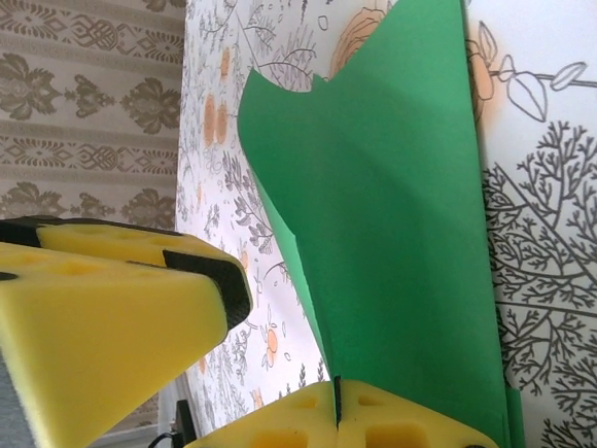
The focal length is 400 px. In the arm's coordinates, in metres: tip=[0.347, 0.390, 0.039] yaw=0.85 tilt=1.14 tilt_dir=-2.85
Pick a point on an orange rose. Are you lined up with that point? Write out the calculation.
Orange rose: at (364, 23)
Going straight down, the gripper lands at: (337, 400)
Error right in the picture ≈ -0.016 m, after correcting for the viewing angle (in raw pixels, the point is right of the landing spot)
Error up in the picture ≈ 0.106 m
Picture right, in the arm's axes = (cos(yaw), sin(yaw)) = (cos(0.85), sin(0.85)) = (0.660, 0.751)
Picture up, in the arm's axes = (-sin(yaw), cos(yaw)) = (-0.751, 0.660)
Move = error right * picture right + error up * picture up = -0.016 * (0.660, 0.751) + 0.106 * (-0.751, 0.660) = (-0.090, 0.058) m
Goal = tip + move = (0.347, 0.390) + (-0.090, 0.058) = (0.257, 0.448) m
Distance to move = sqrt((-0.090)^2 + 0.058^2) = 0.107 m
Lined up (within 0.02 m)? 0.107 >= 0.02, so no
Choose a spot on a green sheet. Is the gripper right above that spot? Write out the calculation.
Green sheet: at (364, 162)
Going straight down, the gripper lands at: (337, 400)
Error right in the picture ≈ -0.010 m, after correcting for the viewing angle (in raw pixels, the point is right of the landing spot)
Error up in the picture ≈ 0.060 m
Picture right, in the arm's axes = (cos(yaw), sin(yaw)) = (cos(0.85), sin(0.85)) = (0.660, 0.751)
Picture up, in the arm's axes = (-sin(yaw), cos(yaw)) = (-0.751, 0.660)
Move = error right * picture right + error up * picture up = -0.010 * (0.660, 0.751) + 0.060 * (-0.751, 0.660) = (-0.052, 0.032) m
Goal = tip + move = (0.347, 0.390) + (-0.052, 0.032) = (0.295, 0.422) m
Distance to move = sqrt((-0.052)^2 + 0.032^2) = 0.061 m
Lined up (within 0.02 m)? 0.061 >= 0.02, so no
